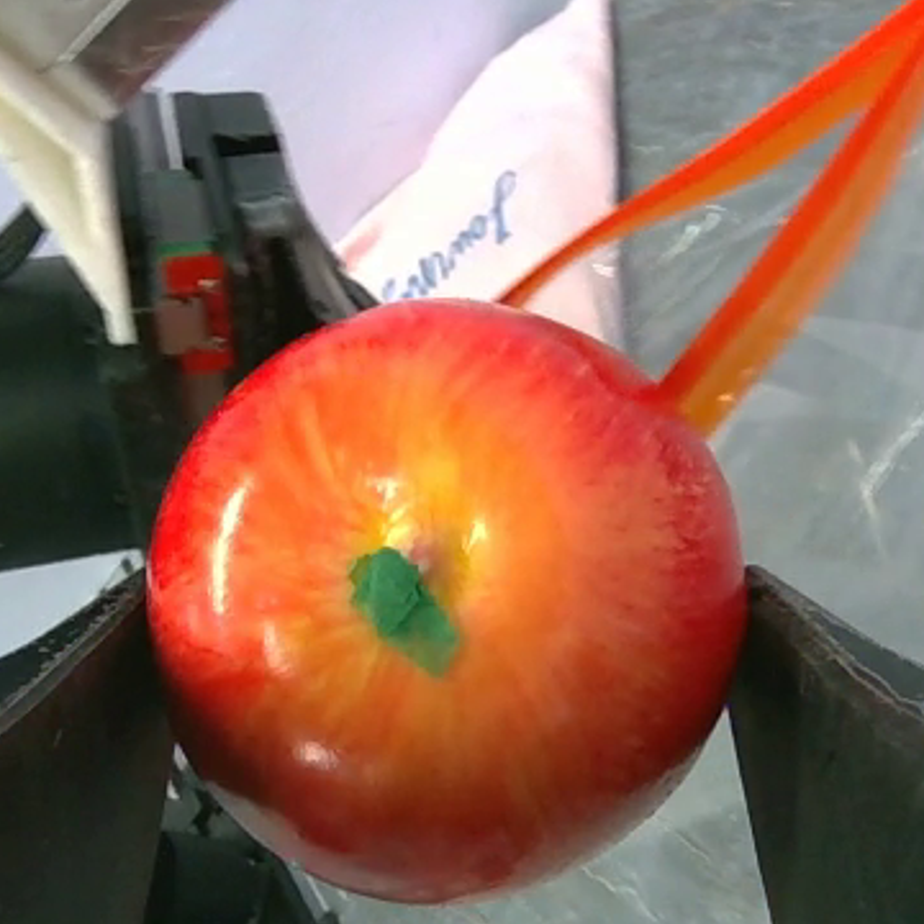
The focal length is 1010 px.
(1) To grasp the red apple at column 450, row 563, what opening width is needed?
Solution: 0.069m
(2) Find the distance between the red apple at column 450, row 563 and the camera.
Solution: 0.106m
